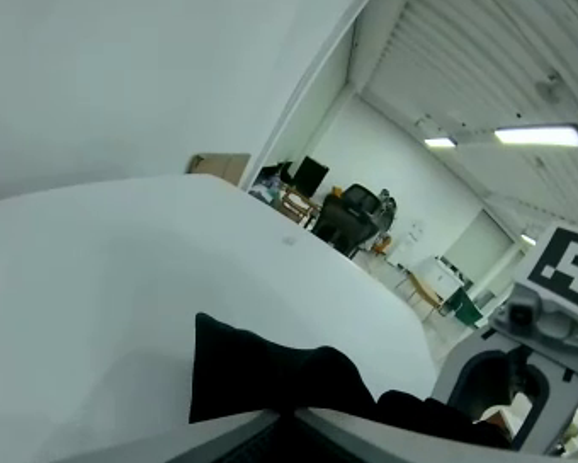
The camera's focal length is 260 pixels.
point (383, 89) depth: 425.6 centimeters
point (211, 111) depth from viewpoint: 81.0 centimeters
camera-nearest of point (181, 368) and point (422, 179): point (181, 368)
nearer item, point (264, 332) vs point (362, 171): point (264, 332)
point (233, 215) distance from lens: 47.3 centimeters
